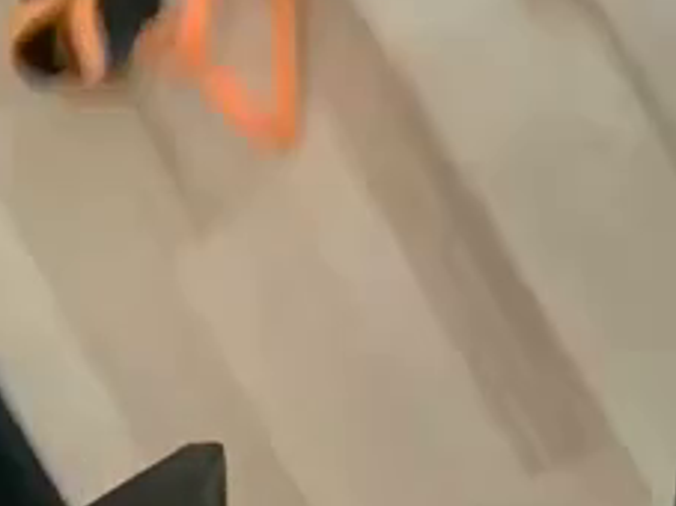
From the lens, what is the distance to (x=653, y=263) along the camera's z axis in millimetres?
215

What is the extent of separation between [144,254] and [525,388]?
0.392 ft

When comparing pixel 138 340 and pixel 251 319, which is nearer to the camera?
pixel 251 319

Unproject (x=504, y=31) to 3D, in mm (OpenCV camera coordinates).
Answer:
(38, -50, 222)

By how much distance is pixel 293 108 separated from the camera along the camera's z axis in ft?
0.83

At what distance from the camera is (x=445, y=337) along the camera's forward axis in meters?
0.24

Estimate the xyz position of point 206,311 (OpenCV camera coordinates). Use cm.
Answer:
(-3.8, 1.7, 28.0)

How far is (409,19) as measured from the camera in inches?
9.15

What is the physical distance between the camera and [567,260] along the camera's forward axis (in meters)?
0.23

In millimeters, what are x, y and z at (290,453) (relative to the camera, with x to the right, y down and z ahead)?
(-14, 58, 276)

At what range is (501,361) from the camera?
238 millimetres

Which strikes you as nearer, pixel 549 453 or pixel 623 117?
pixel 623 117

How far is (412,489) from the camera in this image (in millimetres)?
258

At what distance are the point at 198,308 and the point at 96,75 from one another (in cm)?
7.0

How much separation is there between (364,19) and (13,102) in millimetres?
122

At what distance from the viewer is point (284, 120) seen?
0.831 feet

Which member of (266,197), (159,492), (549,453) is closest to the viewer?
(159,492)

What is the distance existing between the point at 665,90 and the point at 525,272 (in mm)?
52

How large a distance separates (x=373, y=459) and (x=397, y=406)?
18mm

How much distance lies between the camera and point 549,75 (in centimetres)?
21.9

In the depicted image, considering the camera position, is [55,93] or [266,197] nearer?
[266,197]

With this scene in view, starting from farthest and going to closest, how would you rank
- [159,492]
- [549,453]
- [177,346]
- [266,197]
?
[177,346] → [266,197] → [549,453] → [159,492]

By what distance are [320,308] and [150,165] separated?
0.07 meters
